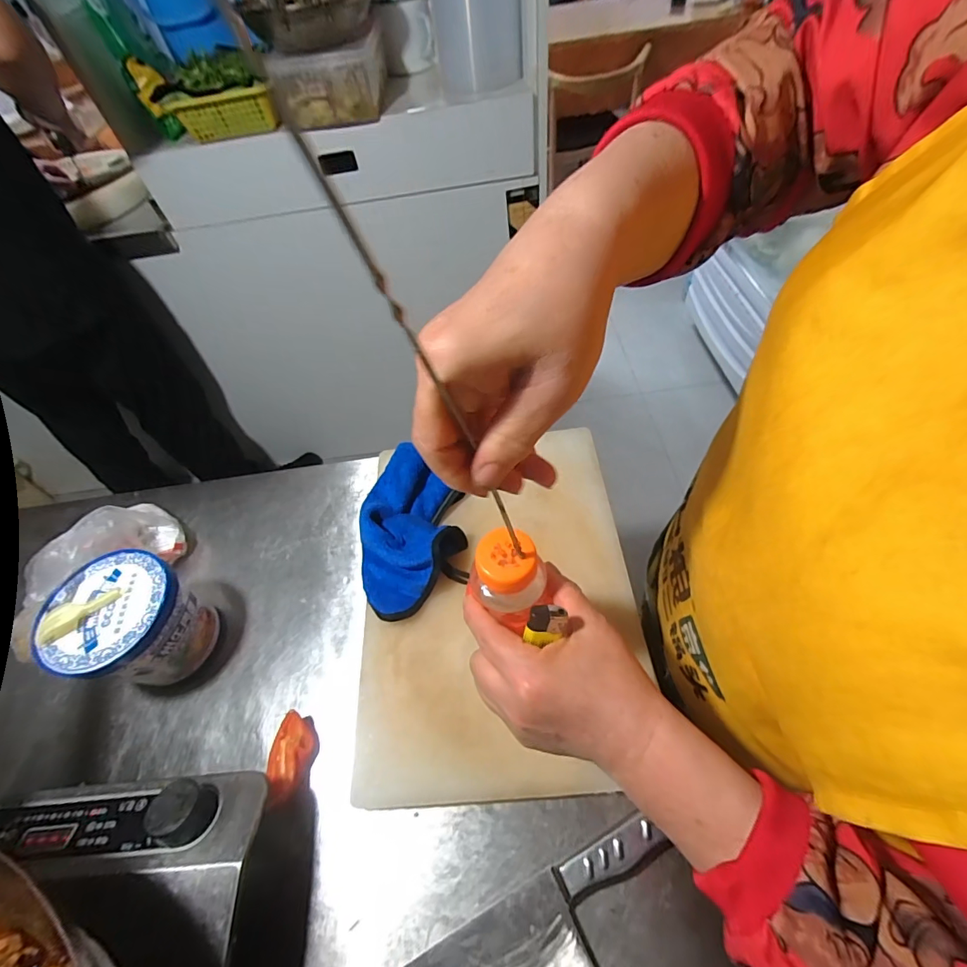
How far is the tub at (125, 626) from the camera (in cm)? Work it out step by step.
Edges: (33, 626), (222, 625)
Real span ≈ 18.8 cm
Span in the image = √((222 - 33)² + (626 - 625)²) = 189 px
Focal length ≈ 450 px
Depth = focal length × real span / span in the image = 450 × 18.8 / 189 = 44.8 cm
